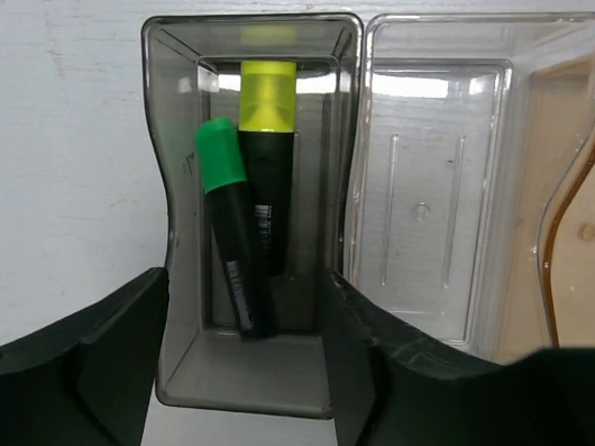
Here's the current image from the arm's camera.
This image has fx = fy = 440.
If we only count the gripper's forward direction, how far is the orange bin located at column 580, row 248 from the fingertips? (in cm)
Approx. 5.2 cm
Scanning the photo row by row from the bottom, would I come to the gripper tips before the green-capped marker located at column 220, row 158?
Yes
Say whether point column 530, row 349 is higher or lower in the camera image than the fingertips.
Lower
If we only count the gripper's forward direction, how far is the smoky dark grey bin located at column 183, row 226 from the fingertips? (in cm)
Approx. 5.5 cm
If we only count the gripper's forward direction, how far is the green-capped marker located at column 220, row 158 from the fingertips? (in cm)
Approx. 7.2 cm
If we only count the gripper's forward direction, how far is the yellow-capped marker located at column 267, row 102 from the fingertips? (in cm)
Approx. 9.4 cm
